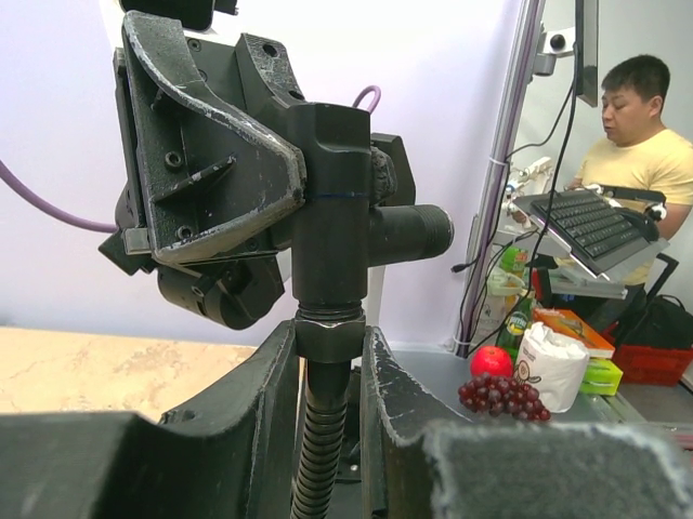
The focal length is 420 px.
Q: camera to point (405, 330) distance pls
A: 93.2 cm
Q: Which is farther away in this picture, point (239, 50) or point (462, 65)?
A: point (462, 65)
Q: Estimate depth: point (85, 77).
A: 74.4 cm
